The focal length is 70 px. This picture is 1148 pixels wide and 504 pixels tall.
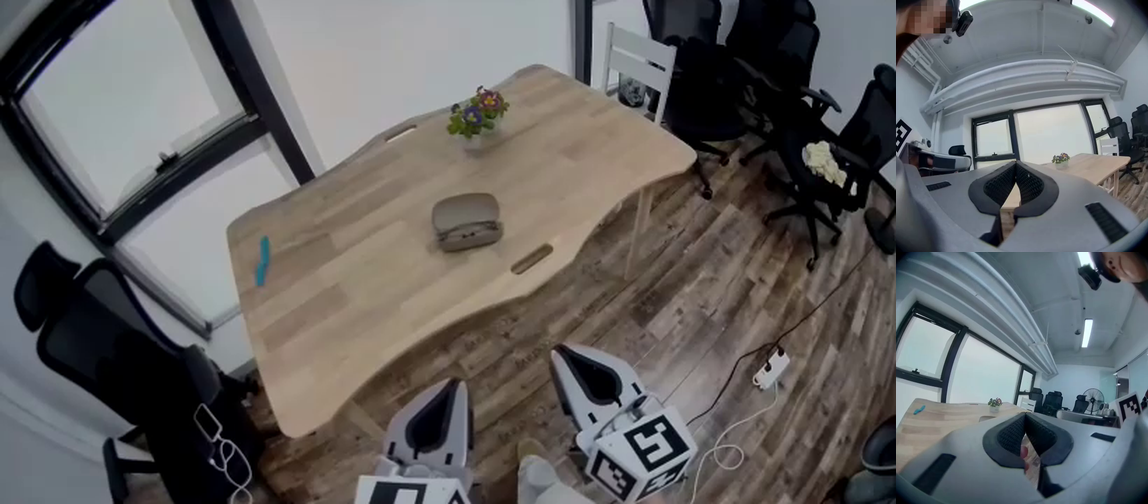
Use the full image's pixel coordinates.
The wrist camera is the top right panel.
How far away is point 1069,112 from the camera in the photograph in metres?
1.53

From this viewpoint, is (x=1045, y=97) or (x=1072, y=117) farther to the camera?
(x=1072, y=117)

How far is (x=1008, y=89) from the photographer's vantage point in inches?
48.22

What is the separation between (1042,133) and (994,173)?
1454mm

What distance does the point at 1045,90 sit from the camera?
128.9cm

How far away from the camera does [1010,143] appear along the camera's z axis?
4.597ft

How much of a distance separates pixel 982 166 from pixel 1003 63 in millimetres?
2349

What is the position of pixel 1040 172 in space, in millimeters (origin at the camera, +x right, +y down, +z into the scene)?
(21, 50, 73)

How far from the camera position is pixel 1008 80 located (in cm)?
98.2

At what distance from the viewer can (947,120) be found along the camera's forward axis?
4.049 feet

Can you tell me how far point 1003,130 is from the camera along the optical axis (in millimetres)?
1462

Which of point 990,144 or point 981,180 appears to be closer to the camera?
point 981,180

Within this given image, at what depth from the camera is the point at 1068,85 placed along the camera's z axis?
129.1cm

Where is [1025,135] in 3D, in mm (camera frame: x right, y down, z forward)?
(65, 189, 1458)

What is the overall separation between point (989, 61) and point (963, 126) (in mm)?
1712

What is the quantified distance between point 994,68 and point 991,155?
1.46m

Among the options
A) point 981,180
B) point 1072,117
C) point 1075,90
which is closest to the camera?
point 981,180

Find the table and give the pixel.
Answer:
(1097, 165)
